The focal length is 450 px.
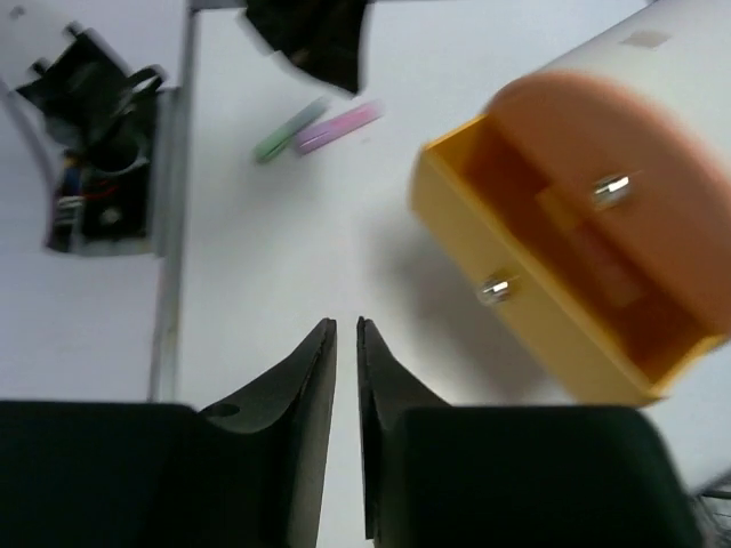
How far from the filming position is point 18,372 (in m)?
0.420

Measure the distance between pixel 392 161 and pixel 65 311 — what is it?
0.383 metres

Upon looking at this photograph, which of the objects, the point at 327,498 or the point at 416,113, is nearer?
the point at 327,498

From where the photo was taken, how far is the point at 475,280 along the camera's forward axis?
34.3 cm

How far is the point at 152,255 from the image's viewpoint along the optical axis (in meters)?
0.471

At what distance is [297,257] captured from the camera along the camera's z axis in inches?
18.73

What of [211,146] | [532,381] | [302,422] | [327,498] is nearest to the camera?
[302,422]

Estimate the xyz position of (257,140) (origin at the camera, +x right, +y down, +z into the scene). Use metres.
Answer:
(-0.130, -0.167, 0.535)

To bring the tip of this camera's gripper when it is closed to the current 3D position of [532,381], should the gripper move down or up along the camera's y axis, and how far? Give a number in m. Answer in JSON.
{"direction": "down", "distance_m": 0.081}

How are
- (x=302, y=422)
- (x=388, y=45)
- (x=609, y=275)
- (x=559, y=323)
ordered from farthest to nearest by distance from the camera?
(x=388, y=45) → (x=609, y=275) → (x=559, y=323) → (x=302, y=422)

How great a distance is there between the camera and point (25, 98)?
1.271 ft

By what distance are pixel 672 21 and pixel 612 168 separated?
10.6cm

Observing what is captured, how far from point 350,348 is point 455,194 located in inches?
7.66

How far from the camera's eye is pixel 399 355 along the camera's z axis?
437 mm

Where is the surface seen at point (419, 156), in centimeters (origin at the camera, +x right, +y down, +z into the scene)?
(3.9, -9.0, 32.7)

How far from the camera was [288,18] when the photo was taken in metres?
0.272

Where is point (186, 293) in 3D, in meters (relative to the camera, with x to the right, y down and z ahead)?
(-0.184, 0.014, 0.457)

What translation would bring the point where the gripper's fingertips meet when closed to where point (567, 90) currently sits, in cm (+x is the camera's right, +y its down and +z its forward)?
(12.6, -12.9, 11.4)

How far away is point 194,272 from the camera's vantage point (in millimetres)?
467

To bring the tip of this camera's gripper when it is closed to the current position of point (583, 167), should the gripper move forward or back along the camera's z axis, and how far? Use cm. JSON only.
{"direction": "forward", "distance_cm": 13.1}

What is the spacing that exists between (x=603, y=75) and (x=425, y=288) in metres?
0.258

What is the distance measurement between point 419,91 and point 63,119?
1.295 ft

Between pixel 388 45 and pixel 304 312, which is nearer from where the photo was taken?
pixel 304 312

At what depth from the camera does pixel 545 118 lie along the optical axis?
28.6 cm

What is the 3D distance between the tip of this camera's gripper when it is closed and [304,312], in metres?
0.308

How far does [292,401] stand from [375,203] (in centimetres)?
43.7
